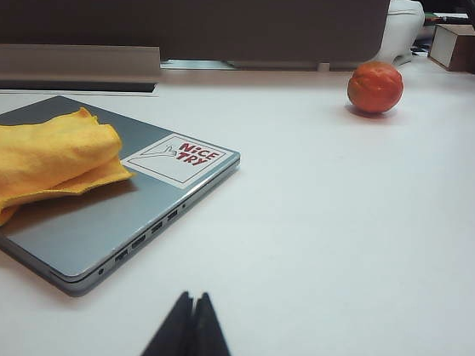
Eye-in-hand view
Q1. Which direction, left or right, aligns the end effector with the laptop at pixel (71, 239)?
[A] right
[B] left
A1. B

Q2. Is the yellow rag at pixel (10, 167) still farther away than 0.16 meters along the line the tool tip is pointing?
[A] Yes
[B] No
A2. A

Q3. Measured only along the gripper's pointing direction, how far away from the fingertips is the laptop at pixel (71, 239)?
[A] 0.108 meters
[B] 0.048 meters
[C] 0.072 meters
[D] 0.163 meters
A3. D

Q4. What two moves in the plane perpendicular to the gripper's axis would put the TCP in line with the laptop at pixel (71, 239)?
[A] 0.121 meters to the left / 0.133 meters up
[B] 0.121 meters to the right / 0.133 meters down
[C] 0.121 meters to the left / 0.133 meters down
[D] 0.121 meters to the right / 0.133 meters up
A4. C

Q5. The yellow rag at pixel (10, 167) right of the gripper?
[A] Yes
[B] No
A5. B

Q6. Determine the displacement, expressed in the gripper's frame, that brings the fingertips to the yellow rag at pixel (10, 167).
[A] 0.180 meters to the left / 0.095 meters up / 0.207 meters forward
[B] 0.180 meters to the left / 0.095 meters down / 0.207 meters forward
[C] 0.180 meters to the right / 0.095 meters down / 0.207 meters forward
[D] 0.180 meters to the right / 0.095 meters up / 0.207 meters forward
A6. B

